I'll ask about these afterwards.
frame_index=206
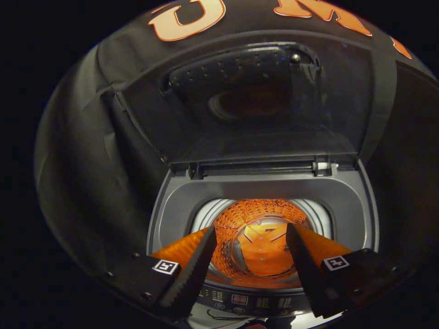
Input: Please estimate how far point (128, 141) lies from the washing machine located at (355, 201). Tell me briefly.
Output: Around 79.9 centimeters, point to point.
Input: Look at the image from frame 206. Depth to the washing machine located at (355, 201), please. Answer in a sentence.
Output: The washing machine located at (355, 201) sits about 13.9 centimeters away.
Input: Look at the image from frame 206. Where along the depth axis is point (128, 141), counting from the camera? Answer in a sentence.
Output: It's roughly 60.4 centimeters from the lens.
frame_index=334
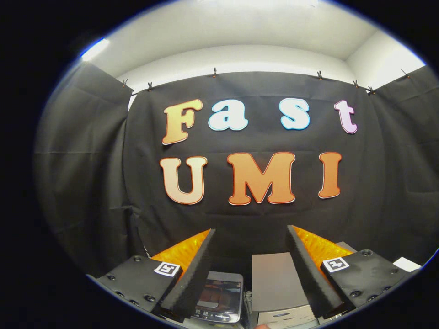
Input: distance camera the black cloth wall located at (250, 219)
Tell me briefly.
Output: Around 76.2 centimeters.
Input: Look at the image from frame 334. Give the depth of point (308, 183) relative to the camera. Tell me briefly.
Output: About 70.3 centimeters from the camera.
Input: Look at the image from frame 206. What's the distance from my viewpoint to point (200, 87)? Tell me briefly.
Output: 16.1 centimeters or so.
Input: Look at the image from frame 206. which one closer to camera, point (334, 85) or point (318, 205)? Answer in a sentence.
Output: Point (334, 85) is nearer the lens.
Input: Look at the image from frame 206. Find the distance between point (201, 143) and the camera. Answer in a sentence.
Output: It's about 23.4 centimeters away.
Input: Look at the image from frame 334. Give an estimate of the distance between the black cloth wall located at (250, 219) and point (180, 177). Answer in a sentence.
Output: That's roughly 49.7 centimeters.
